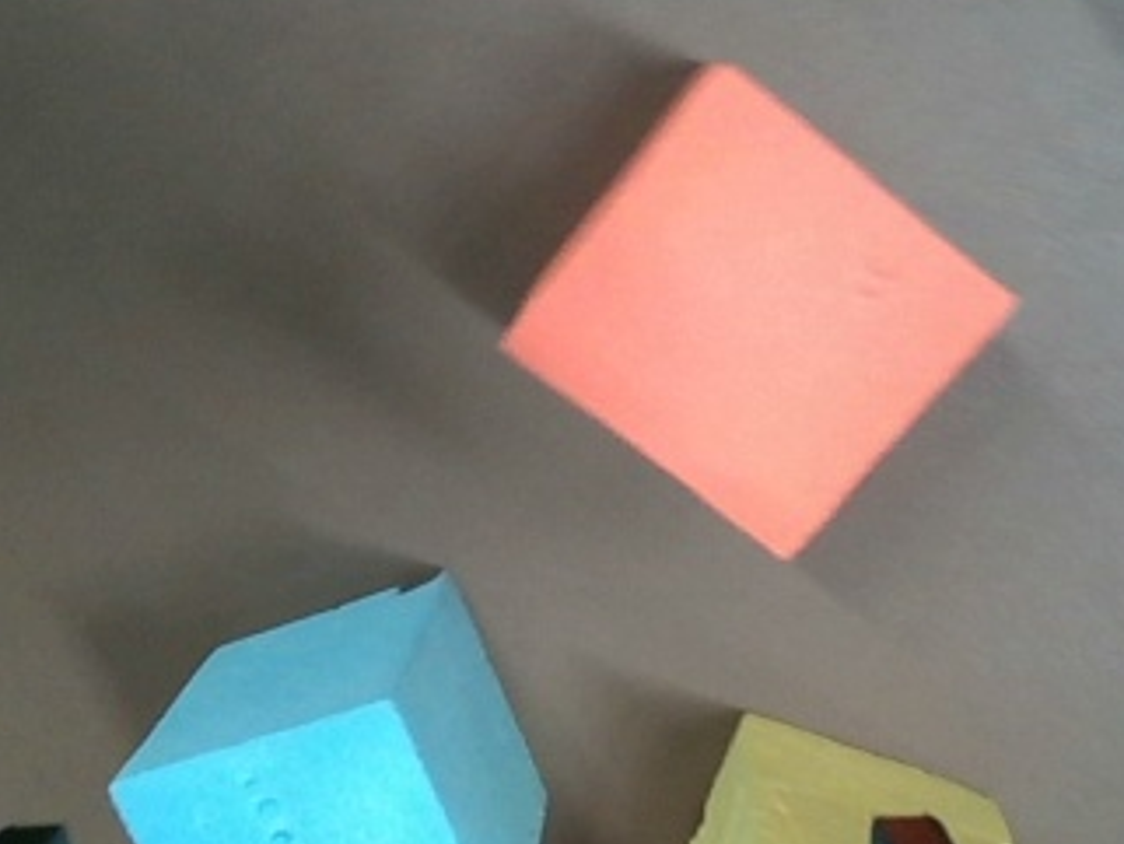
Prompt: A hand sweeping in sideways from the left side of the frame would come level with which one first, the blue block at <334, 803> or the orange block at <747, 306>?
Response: the blue block

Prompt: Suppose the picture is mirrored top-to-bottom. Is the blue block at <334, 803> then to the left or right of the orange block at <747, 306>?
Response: left

